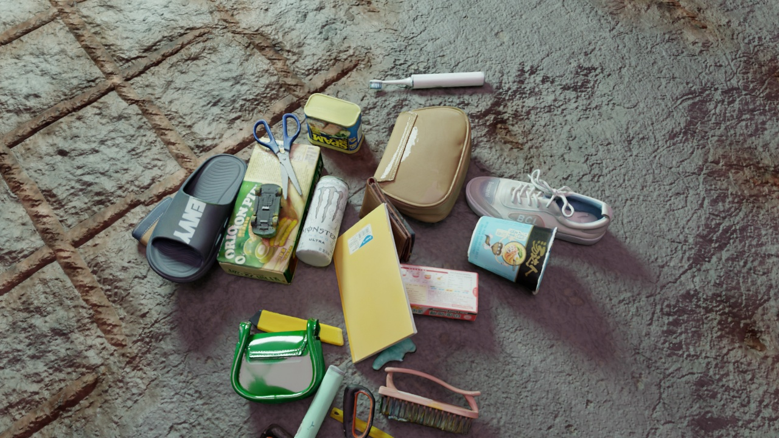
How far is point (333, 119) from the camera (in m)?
0.968
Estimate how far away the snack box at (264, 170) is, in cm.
93.4
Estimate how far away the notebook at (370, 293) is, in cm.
85.0
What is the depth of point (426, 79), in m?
1.060
